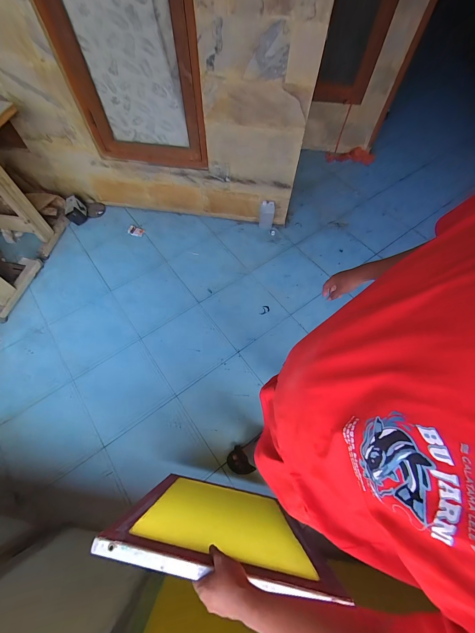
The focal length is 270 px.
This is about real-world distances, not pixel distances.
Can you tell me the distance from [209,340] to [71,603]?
1080mm

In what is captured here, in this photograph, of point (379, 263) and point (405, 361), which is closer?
point (405, 361)

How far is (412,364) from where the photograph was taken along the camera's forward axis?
20.5 centimetres

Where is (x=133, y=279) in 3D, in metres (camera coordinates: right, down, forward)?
(-0.663, -0.240, 1.697)

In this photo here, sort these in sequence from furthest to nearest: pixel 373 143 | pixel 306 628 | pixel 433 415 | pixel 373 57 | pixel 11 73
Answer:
pixel 373 143, pixel 373 57, pixel 11 73, pixel 306 628, pixel 433 415

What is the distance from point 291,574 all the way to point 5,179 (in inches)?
76.99

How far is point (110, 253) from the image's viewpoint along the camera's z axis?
178.7 centimetres

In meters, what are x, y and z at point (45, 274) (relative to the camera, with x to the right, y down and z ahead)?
(-1.213, -0.266, 1.678)

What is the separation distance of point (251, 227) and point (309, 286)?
61.6 centimetres

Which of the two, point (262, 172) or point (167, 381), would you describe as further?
point (262, 172)

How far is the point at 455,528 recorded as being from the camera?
0.519 feet

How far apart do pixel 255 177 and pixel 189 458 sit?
161.7 cm

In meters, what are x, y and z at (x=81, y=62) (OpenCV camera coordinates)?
(-0.739, -1.203, 1.257)

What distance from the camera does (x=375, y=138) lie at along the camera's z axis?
211.2 cm

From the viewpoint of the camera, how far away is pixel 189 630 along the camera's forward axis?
0.615 metres

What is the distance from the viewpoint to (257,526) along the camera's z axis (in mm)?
692

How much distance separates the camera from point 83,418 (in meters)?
1.299

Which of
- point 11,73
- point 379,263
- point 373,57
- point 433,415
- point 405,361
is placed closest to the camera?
point 433,415

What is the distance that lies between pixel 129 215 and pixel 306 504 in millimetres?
2031

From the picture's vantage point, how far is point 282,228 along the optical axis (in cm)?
192.6

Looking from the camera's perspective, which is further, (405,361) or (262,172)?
(262,172)

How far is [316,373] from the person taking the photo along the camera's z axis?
324 millimetres

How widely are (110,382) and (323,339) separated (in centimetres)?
133.7
